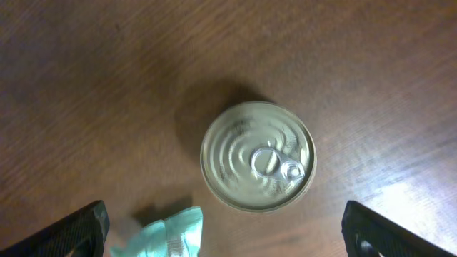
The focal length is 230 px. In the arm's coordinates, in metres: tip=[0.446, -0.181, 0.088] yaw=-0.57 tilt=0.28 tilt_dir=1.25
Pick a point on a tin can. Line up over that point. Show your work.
Tin can: pixel (258, 154)
Where the gripper would land: (233, 165)
Error right in the image: about 0.016 m
Error up in the image: about 0.008 m
Image right, in the arm's axes = (cos(yaw), sin(yaw)) = (cos(-0.57), sin(-0.57)) = (0.842, -0.540)
Image up, in the arm's axes = (-sin(yaw), cos(yaw)) = (0.540, 0.842)
Move = error right * image right + error up * image up = 0.016 * (0.842, -0.540) + 0.008 * (0.540, 0.842) = (0.018, -0.002) m
Goal = tip + move = (0.446, -0.181) + (0.018, -0.002) = (0.464, -0.183) m
Length of the move = sqrt(0.018^2 + (-0.002)^2) = 0.018 m
Lined up to begin with (within 0.02 m)? 0.018 < 0.02, so yes
